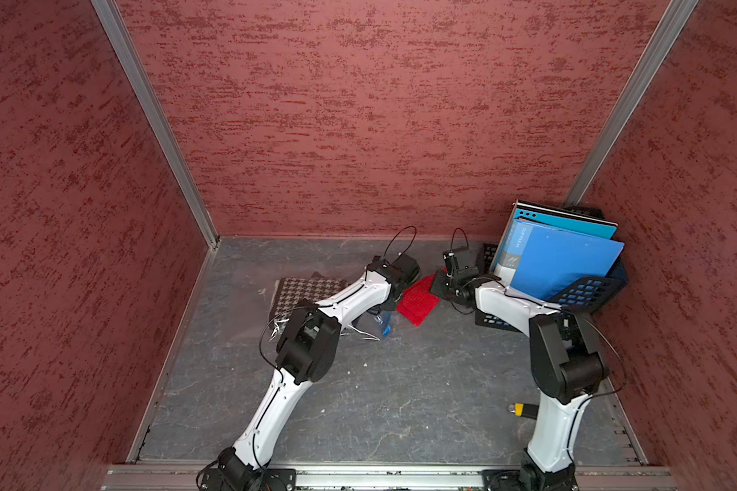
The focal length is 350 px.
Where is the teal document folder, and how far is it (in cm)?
(523, 212), 87.6 cm
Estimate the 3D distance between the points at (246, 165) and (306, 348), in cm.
65.8
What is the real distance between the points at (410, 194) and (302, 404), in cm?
68.8
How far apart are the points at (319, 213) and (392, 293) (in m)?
0.520
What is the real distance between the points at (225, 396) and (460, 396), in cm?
59.2
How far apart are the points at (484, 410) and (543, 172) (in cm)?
71.3
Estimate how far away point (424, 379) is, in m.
0.917
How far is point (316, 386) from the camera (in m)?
0.899
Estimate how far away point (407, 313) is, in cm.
102.3
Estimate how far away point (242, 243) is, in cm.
122.0
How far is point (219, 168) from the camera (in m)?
1.053
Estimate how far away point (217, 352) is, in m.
0.959
